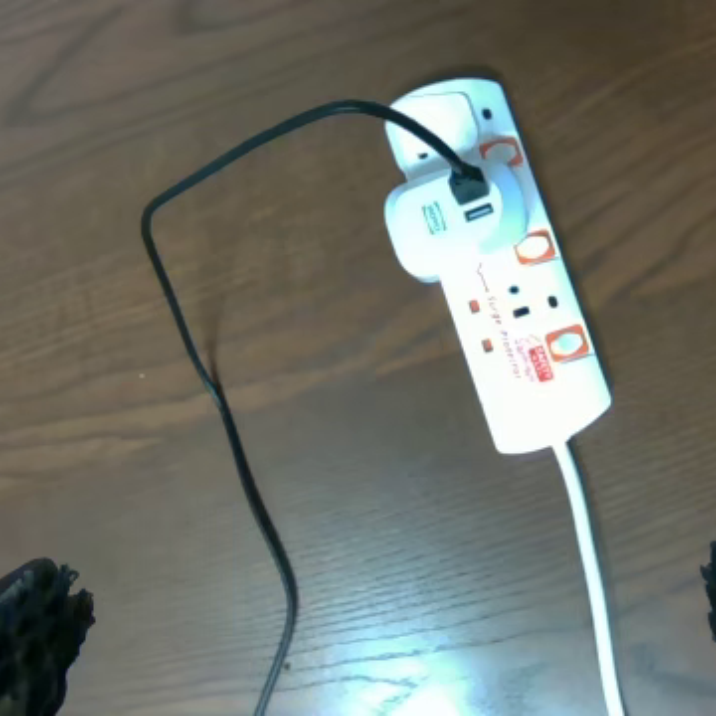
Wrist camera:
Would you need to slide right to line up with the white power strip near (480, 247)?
Yep
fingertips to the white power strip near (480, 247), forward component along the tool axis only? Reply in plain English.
The axial distance from the jaws to the white power strip near (480, 247) is 23.8 centimetres.
